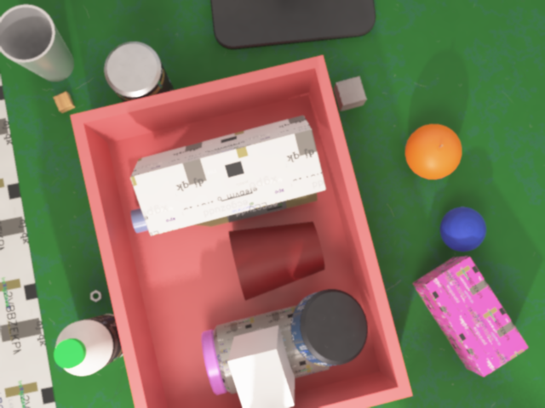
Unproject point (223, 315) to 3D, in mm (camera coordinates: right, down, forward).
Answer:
(-63, 145, 852)

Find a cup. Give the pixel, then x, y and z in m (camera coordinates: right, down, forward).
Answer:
(275, 256), at (0.004, 0.062, 0.779)

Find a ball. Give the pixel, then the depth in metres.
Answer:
(462, 229), 0.814 metres

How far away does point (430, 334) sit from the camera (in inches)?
33.68

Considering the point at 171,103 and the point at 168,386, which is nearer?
the point at 171,103

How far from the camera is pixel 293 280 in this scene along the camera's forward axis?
0.800m

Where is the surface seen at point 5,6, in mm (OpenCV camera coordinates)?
(-362, -268, 894)

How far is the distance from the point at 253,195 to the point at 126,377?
0.308 meters

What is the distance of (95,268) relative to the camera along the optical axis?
85.9cm

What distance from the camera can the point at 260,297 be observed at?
0.855m

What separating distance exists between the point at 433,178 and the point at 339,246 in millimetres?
148

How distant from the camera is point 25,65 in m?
0.789

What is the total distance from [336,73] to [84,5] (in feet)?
1.163

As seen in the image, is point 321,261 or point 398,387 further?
point 321,261

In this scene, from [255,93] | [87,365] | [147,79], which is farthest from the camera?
[255,93]

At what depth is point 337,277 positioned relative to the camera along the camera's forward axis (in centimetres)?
85.9

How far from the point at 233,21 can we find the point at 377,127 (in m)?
0.240

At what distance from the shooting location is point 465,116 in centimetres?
88.5

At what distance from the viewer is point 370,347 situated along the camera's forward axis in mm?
850
